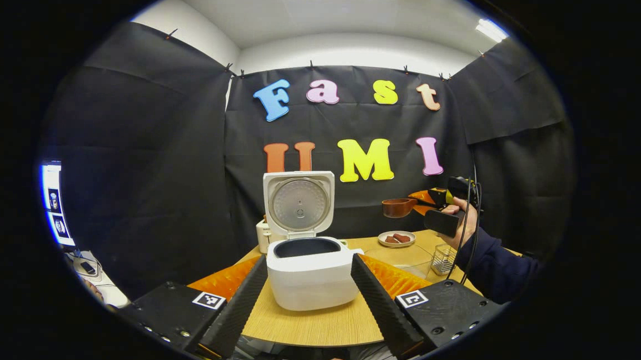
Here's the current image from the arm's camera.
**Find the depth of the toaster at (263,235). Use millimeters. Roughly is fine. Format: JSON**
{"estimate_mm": 667}

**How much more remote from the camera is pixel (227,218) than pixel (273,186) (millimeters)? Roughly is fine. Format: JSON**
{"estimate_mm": 405}

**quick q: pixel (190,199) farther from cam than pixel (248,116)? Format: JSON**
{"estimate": false}

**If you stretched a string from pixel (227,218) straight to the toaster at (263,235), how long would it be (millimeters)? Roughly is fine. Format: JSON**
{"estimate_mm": 397}

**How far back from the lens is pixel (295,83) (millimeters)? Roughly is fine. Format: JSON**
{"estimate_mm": 1022}

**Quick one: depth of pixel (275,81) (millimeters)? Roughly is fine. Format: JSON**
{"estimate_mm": 1020}

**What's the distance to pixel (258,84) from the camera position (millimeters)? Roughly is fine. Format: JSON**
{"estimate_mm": 1015}

